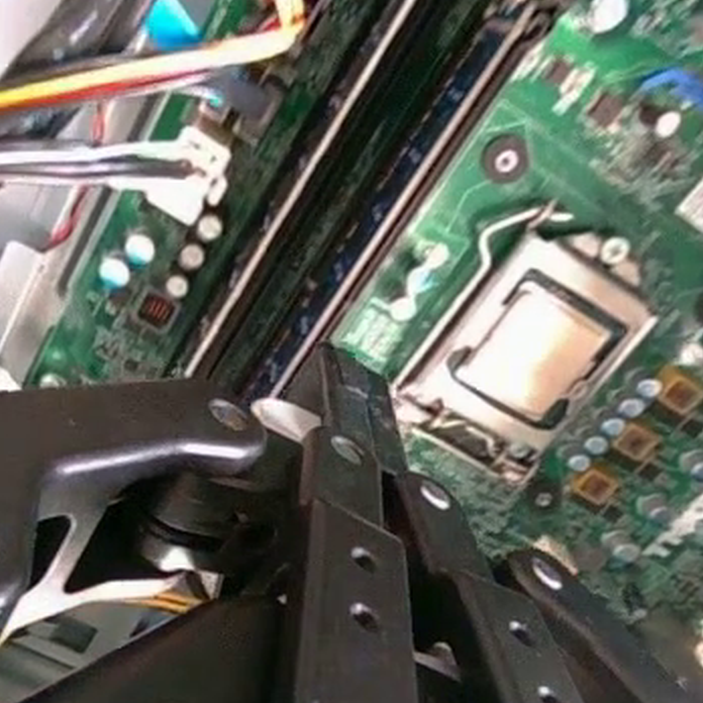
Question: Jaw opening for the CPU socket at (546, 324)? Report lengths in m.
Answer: 0.048

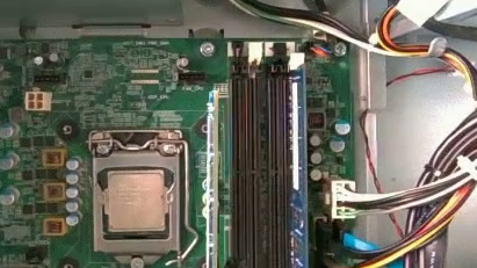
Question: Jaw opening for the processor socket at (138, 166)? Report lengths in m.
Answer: 0.049

